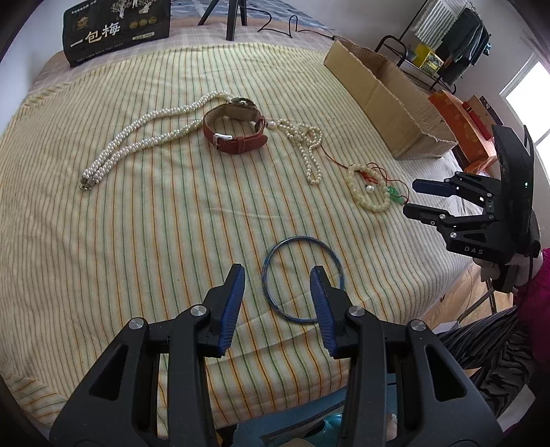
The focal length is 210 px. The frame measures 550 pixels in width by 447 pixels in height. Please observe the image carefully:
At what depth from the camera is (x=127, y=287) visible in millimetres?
120

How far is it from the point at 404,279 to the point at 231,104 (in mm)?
249

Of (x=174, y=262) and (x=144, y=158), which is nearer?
(x=174, y=262)

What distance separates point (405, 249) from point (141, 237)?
255 millimetres

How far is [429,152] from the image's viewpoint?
254mm

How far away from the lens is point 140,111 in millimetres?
177

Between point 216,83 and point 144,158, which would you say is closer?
point 144,158

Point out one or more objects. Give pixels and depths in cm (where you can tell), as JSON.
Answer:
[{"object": "single-strand pearl necklace", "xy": [306, 144]}, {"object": "brown leather watch", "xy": [235, 129], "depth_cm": 20.1}, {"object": "braided pearl necklace", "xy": [146, 143]}, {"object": "striped cloth", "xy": [138, 213], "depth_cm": 14.3}, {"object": "thin blue bangle", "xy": [303, 278]}]

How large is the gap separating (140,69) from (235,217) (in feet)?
0.904

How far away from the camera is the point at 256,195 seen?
0.178m

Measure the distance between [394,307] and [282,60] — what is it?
15.37 inches

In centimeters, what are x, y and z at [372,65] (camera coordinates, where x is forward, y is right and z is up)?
(34.6, 21.5, 33.9)

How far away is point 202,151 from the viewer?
180 mm

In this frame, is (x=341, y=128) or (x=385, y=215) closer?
(x=385, y=215)

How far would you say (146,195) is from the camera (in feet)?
0.492

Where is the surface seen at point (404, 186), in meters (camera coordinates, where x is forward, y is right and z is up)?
(0.241, 0.169, 0.040)

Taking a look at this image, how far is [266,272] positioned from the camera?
0.510 feet

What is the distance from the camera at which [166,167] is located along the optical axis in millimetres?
164
